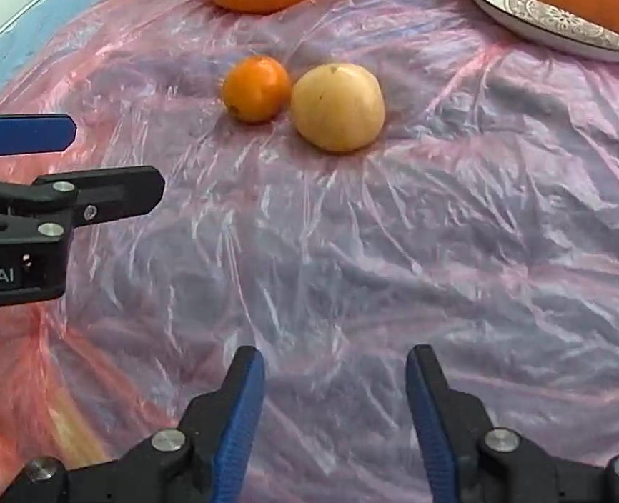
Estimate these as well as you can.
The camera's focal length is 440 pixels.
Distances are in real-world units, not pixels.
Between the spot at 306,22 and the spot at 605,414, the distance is 29.3 centimetres.
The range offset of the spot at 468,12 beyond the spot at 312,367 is 10.6 centimetres.
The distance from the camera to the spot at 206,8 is 33.1 centimetres.
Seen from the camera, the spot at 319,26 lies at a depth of 27.6 centimetres.
